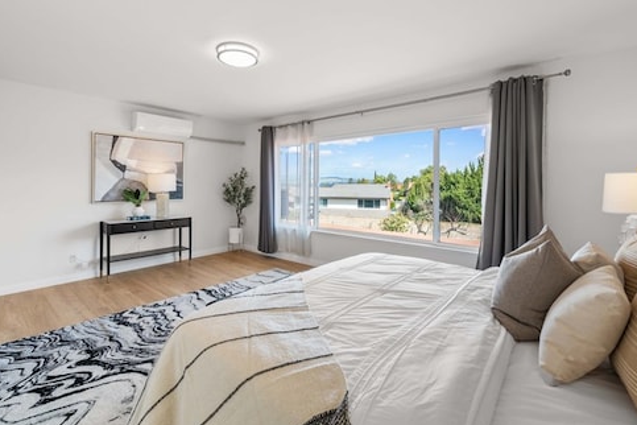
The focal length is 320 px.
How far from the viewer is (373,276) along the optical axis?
209 centimetres

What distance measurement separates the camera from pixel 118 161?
4.27 metres

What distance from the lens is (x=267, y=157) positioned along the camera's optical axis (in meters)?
5.25

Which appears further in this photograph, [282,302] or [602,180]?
[602,180]

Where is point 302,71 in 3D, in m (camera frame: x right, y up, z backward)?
(-0.17, 1.45, -3.11)

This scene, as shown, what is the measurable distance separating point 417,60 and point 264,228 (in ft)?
11.7

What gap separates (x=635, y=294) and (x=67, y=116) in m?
5.25

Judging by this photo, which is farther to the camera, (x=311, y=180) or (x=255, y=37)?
(x=311, y=180)

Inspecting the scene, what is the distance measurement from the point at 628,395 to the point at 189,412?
141 cm

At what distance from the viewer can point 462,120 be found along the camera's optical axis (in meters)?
3.56

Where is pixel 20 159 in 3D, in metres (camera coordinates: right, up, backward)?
(-3.47, 0.64, -3.52)

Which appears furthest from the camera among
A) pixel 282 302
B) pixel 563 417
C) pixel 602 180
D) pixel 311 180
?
pixel 311 180

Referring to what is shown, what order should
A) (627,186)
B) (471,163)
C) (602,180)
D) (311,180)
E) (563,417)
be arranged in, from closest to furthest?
1. (563,417)
2. (627,186)
3. (602,180)
4. (471,163)
5. (311,180)

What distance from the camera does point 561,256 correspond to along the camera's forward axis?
4.65 ft

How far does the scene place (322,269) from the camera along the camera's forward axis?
7.23 ft

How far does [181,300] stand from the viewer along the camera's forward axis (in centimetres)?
338

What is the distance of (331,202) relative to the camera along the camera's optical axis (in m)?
4.97

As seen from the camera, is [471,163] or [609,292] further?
[471,163]

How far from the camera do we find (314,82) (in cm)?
344

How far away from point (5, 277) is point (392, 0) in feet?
15.8

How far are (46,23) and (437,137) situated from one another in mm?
3817

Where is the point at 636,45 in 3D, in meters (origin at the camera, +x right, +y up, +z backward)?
(2.61, 1.38, -2.55)

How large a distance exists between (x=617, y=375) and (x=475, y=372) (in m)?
0.48
